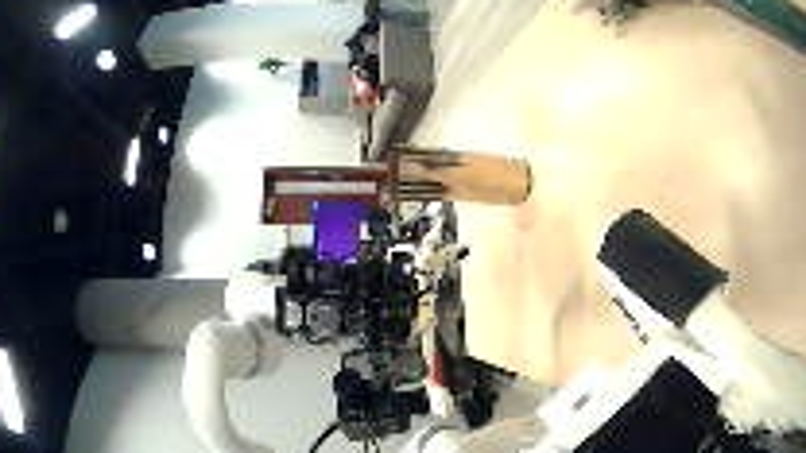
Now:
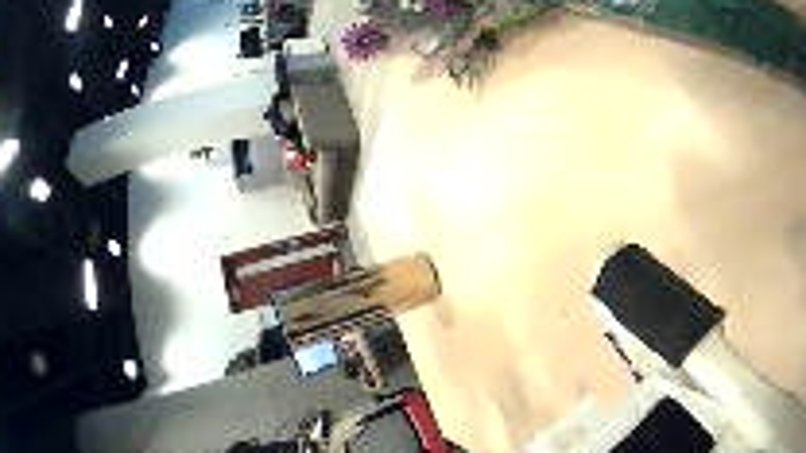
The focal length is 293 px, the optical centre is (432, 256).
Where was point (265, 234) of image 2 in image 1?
[313, 157]
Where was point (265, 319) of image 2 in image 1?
[291, 237]
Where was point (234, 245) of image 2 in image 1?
[280, 160]
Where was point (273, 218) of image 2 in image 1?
[325, 144]
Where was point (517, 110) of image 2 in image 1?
[650, 49]
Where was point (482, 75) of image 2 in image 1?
[627, 21]
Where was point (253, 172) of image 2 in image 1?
[318, 96]
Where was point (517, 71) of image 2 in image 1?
[655, 25]
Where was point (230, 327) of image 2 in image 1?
[256, 235]
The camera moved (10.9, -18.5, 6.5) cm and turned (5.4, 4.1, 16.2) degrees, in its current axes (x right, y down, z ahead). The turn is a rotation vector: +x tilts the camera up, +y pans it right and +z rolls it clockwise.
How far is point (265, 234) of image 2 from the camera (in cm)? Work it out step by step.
Same point in image 1: (313, 157)
Lens distortion: too large to triangulate
Estimated depth: about 411.3 cm
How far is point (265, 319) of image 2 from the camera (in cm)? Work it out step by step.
Same point in image 1: (291, 237)
Lens distortion: too large to triangulate
Estimated depth: about 378.6 cm
